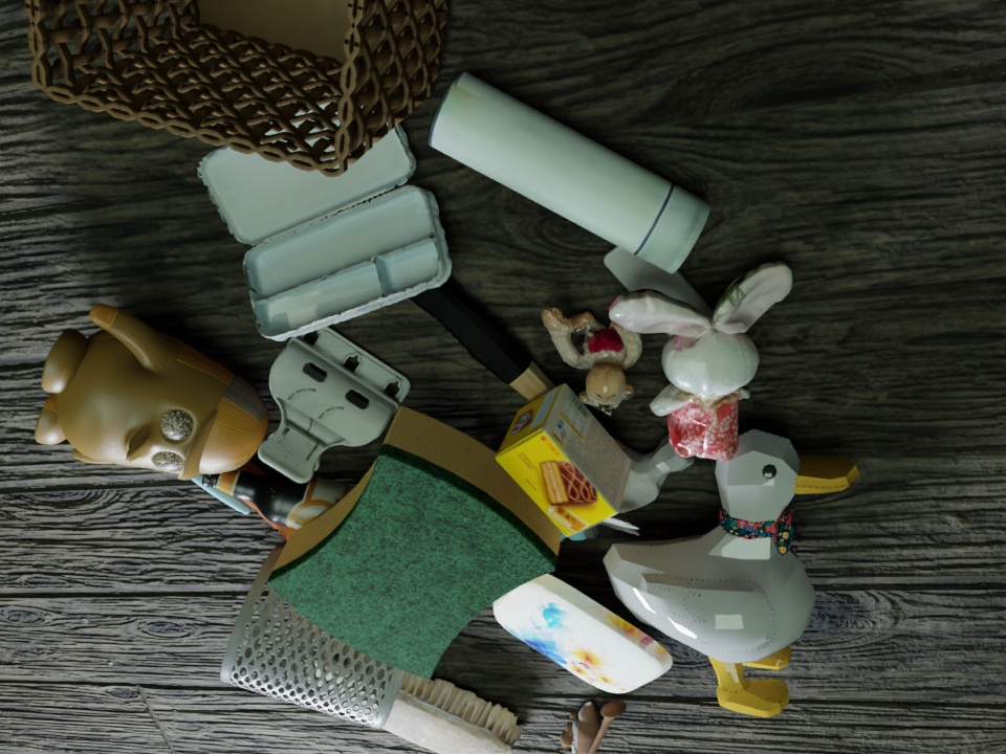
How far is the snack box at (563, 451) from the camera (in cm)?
87.0
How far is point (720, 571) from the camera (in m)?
0.842
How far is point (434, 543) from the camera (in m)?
0.900
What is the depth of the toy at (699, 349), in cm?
82.6
